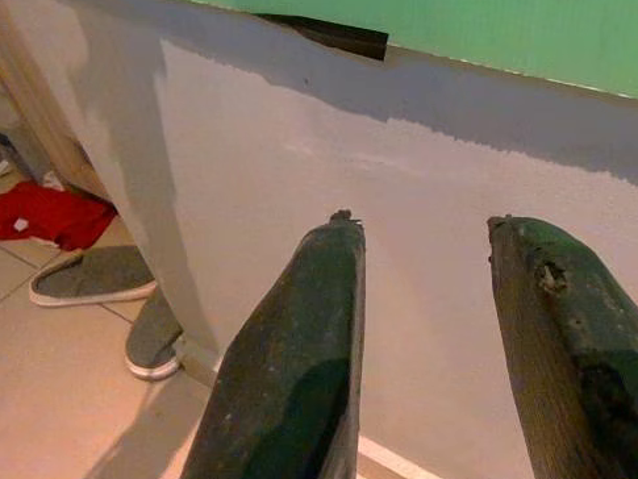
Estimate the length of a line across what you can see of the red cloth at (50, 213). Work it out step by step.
Physical size: about 9.6 cm
Endpoints: (46, 238), (54, 189)
Apparent size = sqrt((54 - 46)^2 + (238 - 189)^2) = 50 px
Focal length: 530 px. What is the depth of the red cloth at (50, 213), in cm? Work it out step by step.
Depth = focal length * physical size / apparent size = 530 * 9.6 / 50 = 101.8 cm
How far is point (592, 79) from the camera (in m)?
0.206
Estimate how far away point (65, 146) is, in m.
0.922
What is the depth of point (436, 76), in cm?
25.8
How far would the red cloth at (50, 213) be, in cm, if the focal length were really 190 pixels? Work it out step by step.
Depth = focal length * physical size / apparent size = 190 * 9.6 / 50 = 36.5 cm
